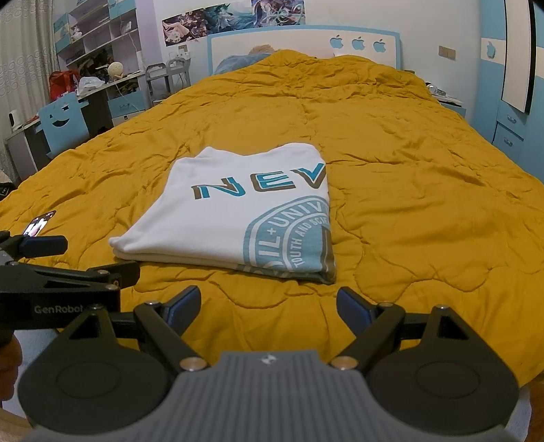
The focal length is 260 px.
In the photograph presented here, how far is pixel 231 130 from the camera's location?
2.258ft

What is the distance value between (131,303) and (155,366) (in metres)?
0.213

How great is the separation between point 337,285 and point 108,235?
12.39 inches

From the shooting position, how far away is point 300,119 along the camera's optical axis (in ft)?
2.420

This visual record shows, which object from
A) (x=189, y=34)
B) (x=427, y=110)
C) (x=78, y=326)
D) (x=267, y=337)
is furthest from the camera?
(x=189, y=34)

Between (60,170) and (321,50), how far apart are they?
1.903 m

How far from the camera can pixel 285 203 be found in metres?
0.317

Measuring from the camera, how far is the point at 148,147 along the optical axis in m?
0.648

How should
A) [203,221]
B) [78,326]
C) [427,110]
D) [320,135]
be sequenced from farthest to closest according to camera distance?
[427,110] > [320,135] > [203,221] > [78,326]

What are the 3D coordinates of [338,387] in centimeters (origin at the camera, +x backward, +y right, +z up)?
(-4.7, 1.5, -3.7)

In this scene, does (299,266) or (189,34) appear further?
(189,34)

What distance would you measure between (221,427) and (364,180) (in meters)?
0.426

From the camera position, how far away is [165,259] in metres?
0.261

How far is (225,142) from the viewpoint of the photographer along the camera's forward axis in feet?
2.031

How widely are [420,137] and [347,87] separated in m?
0.697

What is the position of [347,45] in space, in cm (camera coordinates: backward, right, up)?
(-159.8, 58.6, 137.2)

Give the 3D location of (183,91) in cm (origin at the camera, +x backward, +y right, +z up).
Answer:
(-116.6, -46.2, 68.2)

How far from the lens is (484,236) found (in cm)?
25.0

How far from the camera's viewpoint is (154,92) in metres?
1.842

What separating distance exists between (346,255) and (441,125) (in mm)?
768

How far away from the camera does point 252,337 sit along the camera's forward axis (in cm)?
19.5

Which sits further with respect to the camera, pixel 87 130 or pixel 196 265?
pixel 87 130

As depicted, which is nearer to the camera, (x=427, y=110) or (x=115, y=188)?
(x=115, y=188)
